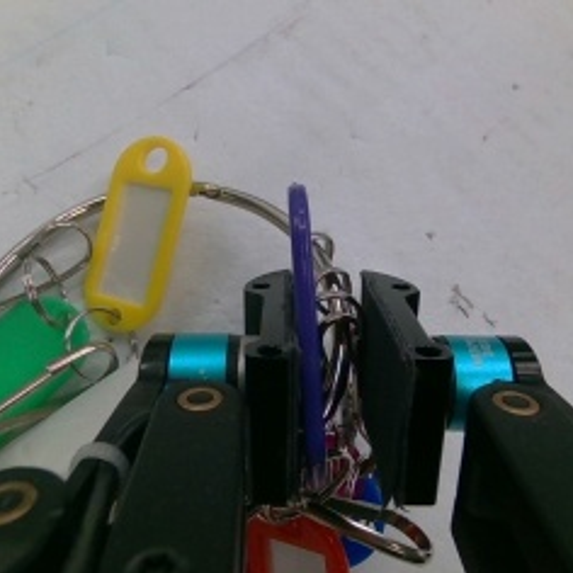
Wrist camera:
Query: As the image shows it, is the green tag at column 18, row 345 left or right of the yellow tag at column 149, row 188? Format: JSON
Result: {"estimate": "left"}
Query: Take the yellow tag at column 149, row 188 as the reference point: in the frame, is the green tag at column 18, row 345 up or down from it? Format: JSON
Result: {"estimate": "down"}
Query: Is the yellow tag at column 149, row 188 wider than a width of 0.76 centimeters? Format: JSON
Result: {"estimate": true}
